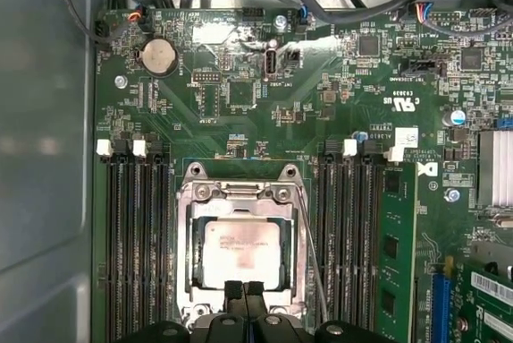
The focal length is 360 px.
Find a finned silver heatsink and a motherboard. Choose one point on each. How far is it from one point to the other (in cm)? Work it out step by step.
Finned silver heatsink: pixel (496, 143), depth ≈ 19.3 cm
Motherboard: pixel (281, 150), depth ≈ 20.8 cm
Offset in the image plane ≈ 11.6 cm
Depth offset = 20.8 - 19.3 = 1.5 cm
Total distance = sqrt(offset in the image plane^2 + depth offset^2) = sqrt(11.6^2 + 1.5^2) = 11.7 cm
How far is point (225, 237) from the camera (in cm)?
20.2
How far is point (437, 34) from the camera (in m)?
0.20
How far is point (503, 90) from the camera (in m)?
0.20
